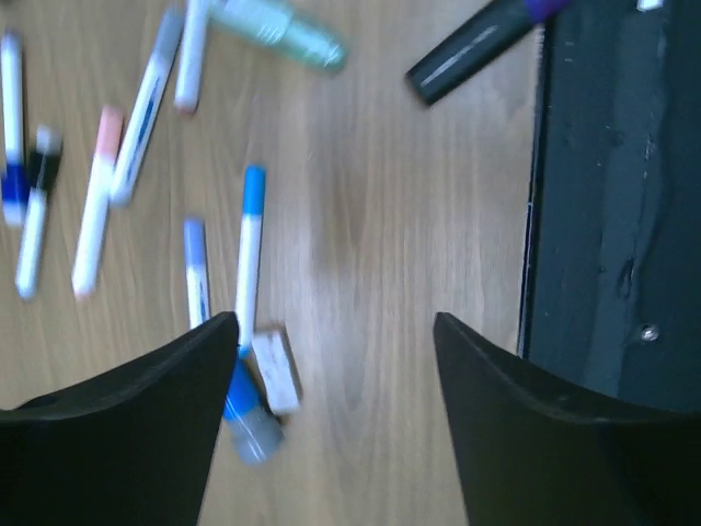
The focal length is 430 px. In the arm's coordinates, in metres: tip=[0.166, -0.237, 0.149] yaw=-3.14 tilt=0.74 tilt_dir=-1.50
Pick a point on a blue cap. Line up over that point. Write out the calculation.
Blue cap: at (254, 175)
Spot straight below the gripper: (356, 269)
Error right in the picture ~ -0.063 m
Error up in the picture ~ 0.060 m
Picture right, in the arm's axes = (cos(yaw), sin(yaw)) = (cos(-3.14), sin(-3.14)) = (-1.000, -0.002)
Picture up, in the arm's axes = (-sin(yaw), cos(yaw)) = (0.002, -1.000)
Move = error right * picture right + error up * picture up = -0.063 * (-1.000, -0.002) + 0.060 * (0.002, -1.000) = (0.063, -0.060) m
Target = tip + move = (0.166, -0.237) + (0.063, -0.060) = (0.229, -0.297) m
Distance to move = sqrt(0.063**2 + (-0.060)**2) = 0.087 m
Lined up already (within 0.02 m)? 0.087 >= 0.02, so no
